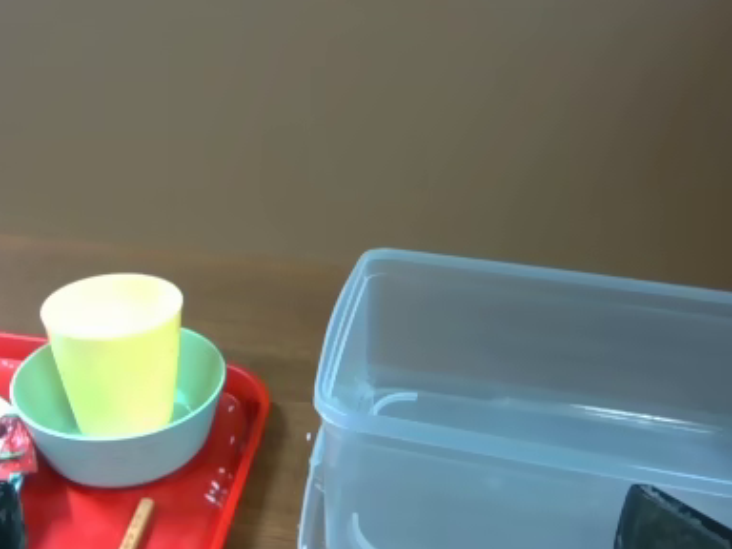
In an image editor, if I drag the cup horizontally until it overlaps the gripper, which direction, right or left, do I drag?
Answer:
Right.
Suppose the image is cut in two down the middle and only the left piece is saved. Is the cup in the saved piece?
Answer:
Yes.
